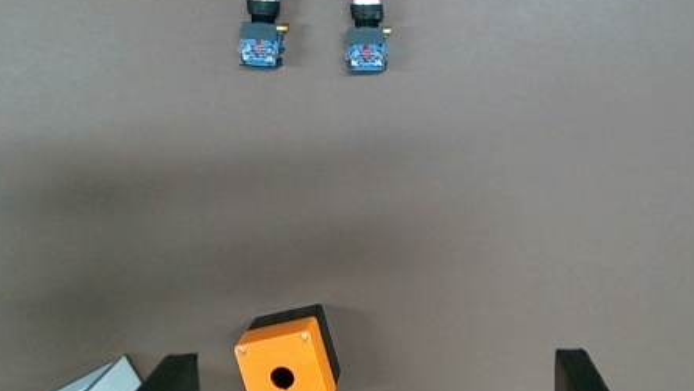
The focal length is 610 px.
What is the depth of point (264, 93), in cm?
57.6
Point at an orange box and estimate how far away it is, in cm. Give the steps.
Position in the image: (288, 365)
Edge pixels: (242, 375), (334, 356)
Apparent size = √((334 − 242)² + (375 − 356)²) = 94 px
True size ≈ 8.6 cm
Depth = focal length × true size ÷ apparent size = 610 × 8.6 ÷ 94 = 55.8 cm
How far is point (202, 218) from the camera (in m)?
0.595
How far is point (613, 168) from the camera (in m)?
0.576
